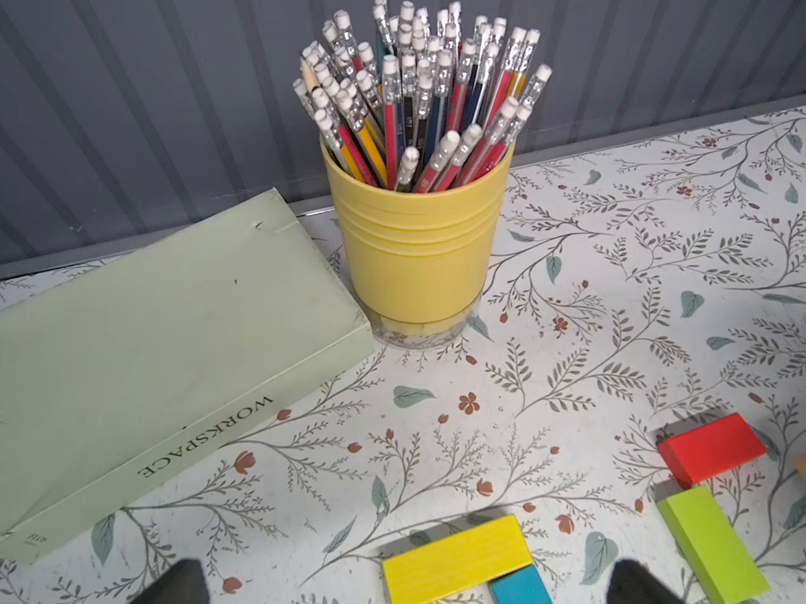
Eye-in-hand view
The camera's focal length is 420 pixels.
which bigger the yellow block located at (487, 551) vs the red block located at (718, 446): the yellow block
